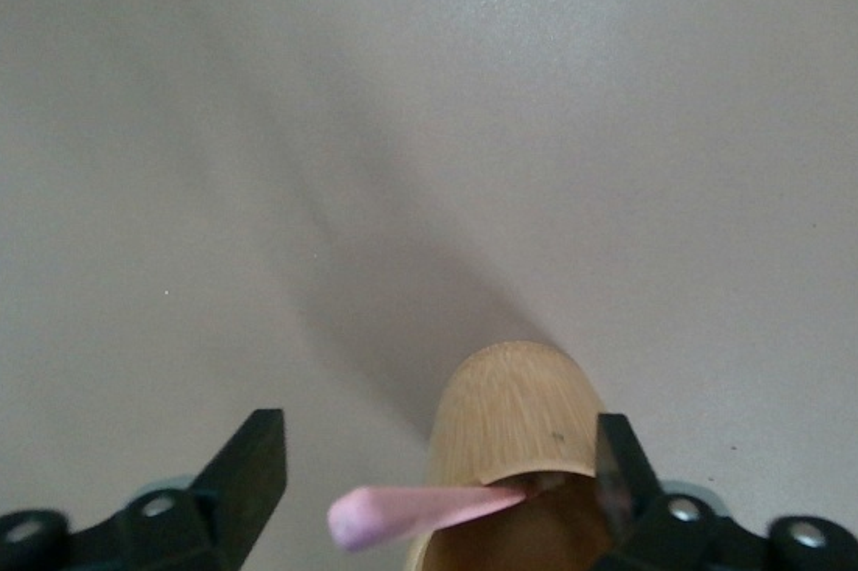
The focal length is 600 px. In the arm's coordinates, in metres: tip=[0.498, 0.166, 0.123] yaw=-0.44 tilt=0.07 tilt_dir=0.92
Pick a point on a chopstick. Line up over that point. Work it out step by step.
Chopstick: pixel (425, 511)
Spot straight below the gripper: (445, 431)
Offset right in the image ≈ -0.002 m
Offset up in the image ≈ 0.004 m
Image right, in the arm's axes = (cos(yaw), sin(yaw)) = (cos(-0.44), sin(-0.44)) = (0.905, -0.426)
Image up, in the arm's axes = (-sin(yaw), cos(yaw)) = (0.426, 0.905)
Move = offset right * image right + offset up * image up = -0.002 * (0.905, -0.426) + 0.004 * (0.426, 0.905) = (0.000, 0.004) m
Target = tip + move = (0.498, 0.166) + (0.000, 0.004) = (0.498, 0.170) m
Length of the move = sqrt(0.000^2 + 0.004^2) = 0.004 m
Lined up to begin with (within 0.02 m)? 0.004 < 0.02, so yes
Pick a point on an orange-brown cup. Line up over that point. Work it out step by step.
Orange-brown cup: pixel (513, 411)
Spot straight below the gripper: (445, 431)
Offset right in the image ≈ 0.021 m
Offset up in the image ≈ -0.010 m (as if seen from straight overhead; perspective puts the point's pixel above the landing spot)
Image right, in the arm's axes = (cos(yaw), sin(yaw)) = (cos(-0.44), sin(-0.44)) = (0.905, -0.426)
Image up, in the arm's axes = (-sin(yaw), cos(yaw)) = (0.426, 0.905)
Move = offset right * image right + offset up * image up = 0.021 * (0.905, -0.426) + (-0.010) * (0.426, 0.905) = (0.015, -0.018) m
Target = tip + move = (0.498, 0.166) + (0.015, -0.018) = (0.513, 0.148) m
Length of the move = sqrt(0.015^2 + (-0.018)^2) = 0.023 m
Lined up to begin with (within 0.02 m)? 0.023 >= 0.02, so no
